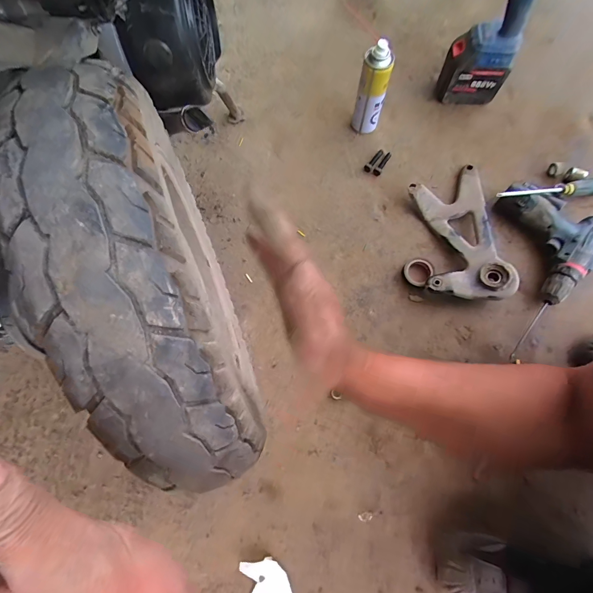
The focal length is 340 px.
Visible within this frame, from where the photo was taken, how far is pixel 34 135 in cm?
18.5

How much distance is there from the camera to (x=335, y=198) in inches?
26.80

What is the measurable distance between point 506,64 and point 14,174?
830mm

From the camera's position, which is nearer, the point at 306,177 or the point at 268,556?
the point at 268,556

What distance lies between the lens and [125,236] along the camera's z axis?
0.597 feet

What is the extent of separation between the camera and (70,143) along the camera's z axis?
0.18 metres

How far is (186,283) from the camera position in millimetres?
202

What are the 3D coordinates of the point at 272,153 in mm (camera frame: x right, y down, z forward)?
(-51, -302, 713)

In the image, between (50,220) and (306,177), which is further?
(306,177)

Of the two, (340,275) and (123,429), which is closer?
(123,429)

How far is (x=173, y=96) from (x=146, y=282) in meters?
0.33

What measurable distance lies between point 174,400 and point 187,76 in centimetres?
35.1

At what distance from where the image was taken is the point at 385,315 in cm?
60.5

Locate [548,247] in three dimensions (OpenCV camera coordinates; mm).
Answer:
(450, -88, 606)

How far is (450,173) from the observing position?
2.317 feet

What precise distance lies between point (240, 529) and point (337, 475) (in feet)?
0.54

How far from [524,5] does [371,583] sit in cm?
95.0

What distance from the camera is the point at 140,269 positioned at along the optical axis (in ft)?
0.60

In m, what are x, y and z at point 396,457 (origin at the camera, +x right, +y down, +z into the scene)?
(0.154, 0.248, 0.524)

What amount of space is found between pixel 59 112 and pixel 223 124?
2.015ft

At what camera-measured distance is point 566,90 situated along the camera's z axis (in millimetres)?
776

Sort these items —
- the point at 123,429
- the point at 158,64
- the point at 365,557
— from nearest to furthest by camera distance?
the point at 123,429 < the point at 158,64 < the point at 365,557

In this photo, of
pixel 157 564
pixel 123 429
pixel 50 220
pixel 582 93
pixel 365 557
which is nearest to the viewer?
pixel 157 564
